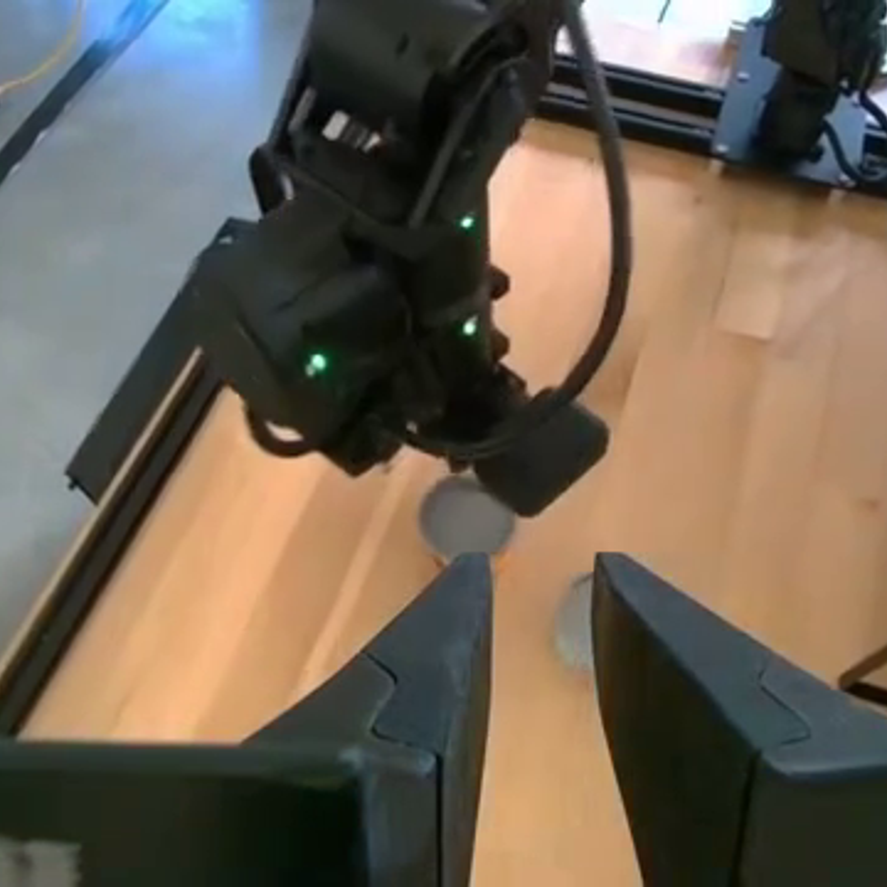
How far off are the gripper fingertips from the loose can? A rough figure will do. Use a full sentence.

The loose can sits 17 inches from the gripper's fingertips.

